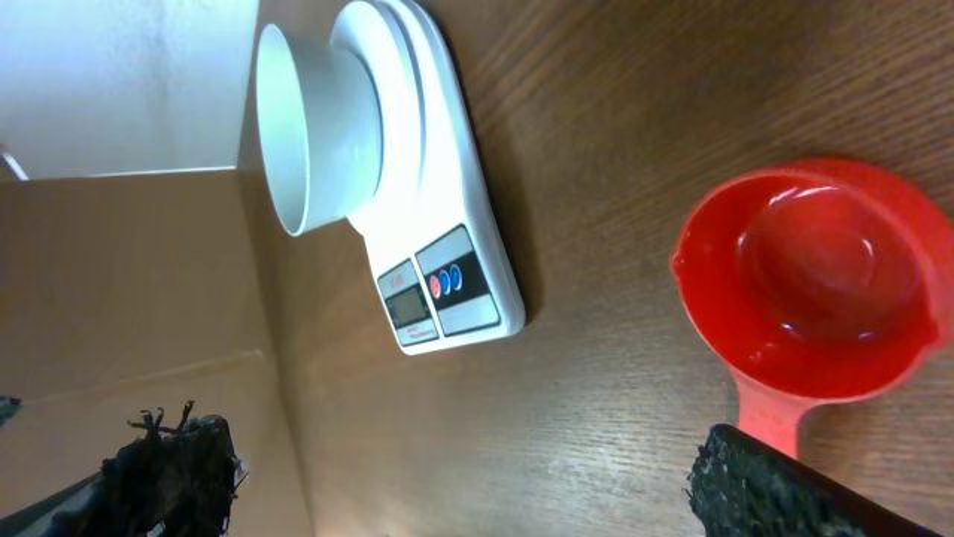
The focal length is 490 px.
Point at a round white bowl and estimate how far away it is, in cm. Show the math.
Pixel: (316, 97)
Edge pixels: (308, 41), (333, 220)
Apparent span = √((333 − 308)² + (220 − 41)²) = 181 px
Actual span ≈ 9.6 cm
Distance from the camera = focal length × actual span / apparent span = 490 × 9.6 / 181 = 26.0 cm
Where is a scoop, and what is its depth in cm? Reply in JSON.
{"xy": [813, 260], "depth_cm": 13.0}
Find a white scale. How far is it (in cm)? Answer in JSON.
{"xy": [452, 303], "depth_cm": 28.4}
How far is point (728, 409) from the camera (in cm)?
16.6
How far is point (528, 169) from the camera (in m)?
0.235
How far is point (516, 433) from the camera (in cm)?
27.9
